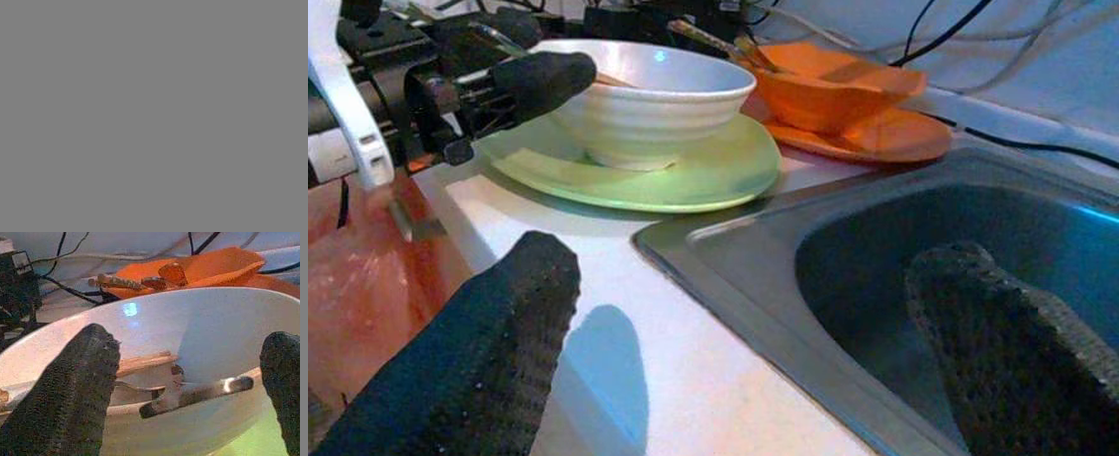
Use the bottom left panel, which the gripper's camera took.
I want to know how far the metal utensil at (x=198, y=393) is from the camera.
A: 63 millimetres
B: 39 millimetres
C: 24 millimetres
D: 100 millimetres
D
What depth would a depth sensor at the camera report for pixel (x=100, y=341)?
A: 44 millimetres
B: 96 millimetres
C: 208 millimetres
B
How far back from the lens is pixel (x=219, y=300)?
A: 503 millimetres
B: 233 millimetres
B
Could you work out the distance between pixel (x=293, y=242) and the metal utensil at (x=198, y=393)?
A: 1067 millimetres
B: 492 millimetres
B
What is the distance between the camera and pixel (x=267, y=252)?
A: 1226 millimetres
B: 1876 millimetres
C: 802 millimetres
D: 524 millimetres
D
